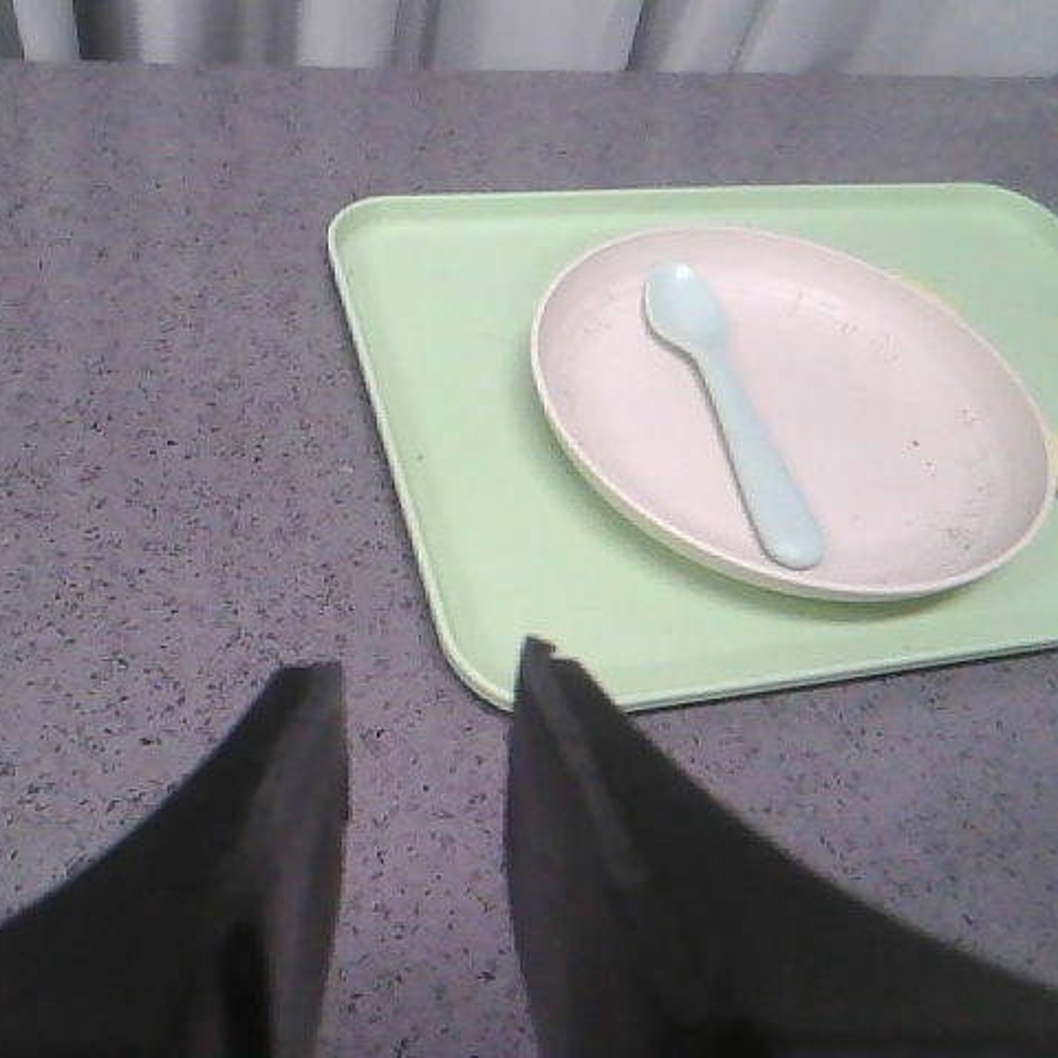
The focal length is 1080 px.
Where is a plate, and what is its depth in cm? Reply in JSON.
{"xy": [902, 424], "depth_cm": 44.0}
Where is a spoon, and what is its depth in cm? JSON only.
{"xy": [682, 307], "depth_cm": 46.0}
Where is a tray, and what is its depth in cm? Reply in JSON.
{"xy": [525, 552], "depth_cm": 37.6}
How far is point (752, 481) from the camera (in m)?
0.40
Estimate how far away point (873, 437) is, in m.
0.43
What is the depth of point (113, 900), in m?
0.07
